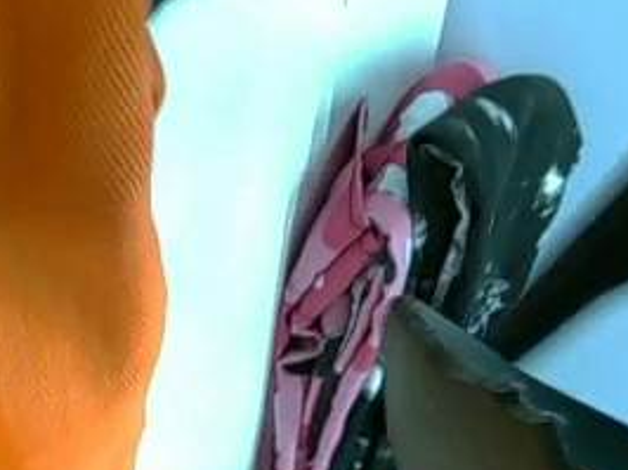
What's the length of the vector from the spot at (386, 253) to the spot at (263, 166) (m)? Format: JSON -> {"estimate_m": 0.071}
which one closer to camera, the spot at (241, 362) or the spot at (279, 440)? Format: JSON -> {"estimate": "spot at (241, 362)"}
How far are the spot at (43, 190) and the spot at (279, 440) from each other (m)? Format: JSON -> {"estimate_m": 0.307}
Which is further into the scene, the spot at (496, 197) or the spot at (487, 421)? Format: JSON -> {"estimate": "spot at (496, 197)"}
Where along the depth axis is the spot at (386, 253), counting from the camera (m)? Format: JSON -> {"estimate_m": 0.389}
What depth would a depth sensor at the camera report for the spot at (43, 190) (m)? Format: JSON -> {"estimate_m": 0.161}
